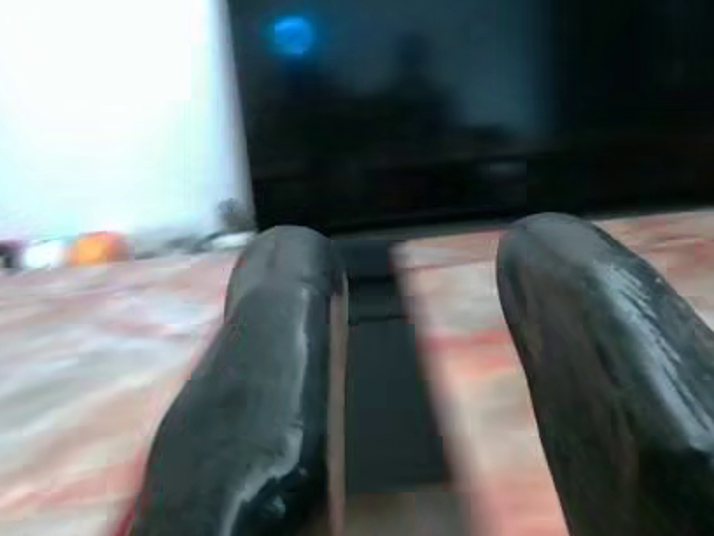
**Question:** In the actual world, the point at (x=48, y=407) is how far from the point at (x=648, y=298)?
A. 940mm
B. 307mm
C. 175mm
D. 537mm
**Answer:** D. 537mm

**Question:** In the actual world, the point at (x=585, y=338) is how far from the point at (x=403, y=258)?
A. 817mm
B. 2403mm
C. 1401mm
**Answer:** A. 817mm

**Question:** In the actual world, the point at (x=28, y=373) is how far from the point at (x=531, y=386)?
A. 598mm
B. 1206mm
C. 2435mm
**Answer:** A. 598mm

**Question:** Identify whichever of the point at (x=403, y=258) and the point at (x=28, y=373) lies farther from the camera.
A. the point at (x=403, y=258)
B. the point at (x=28, y=373)
**Answer:** A. the point at (x=403, y=258)

**Question:** Is the point at (x=648, y=298) at less than 100mm from the camera?
A. Yes
B. No
**Answer:** A. Yes

**Question:** Please report the distance between the lens and the point at (x=531, y=386).
A. 400mm
B. 93mm
C. 151mm
D. 246mm
**Answer:** B. 93mm

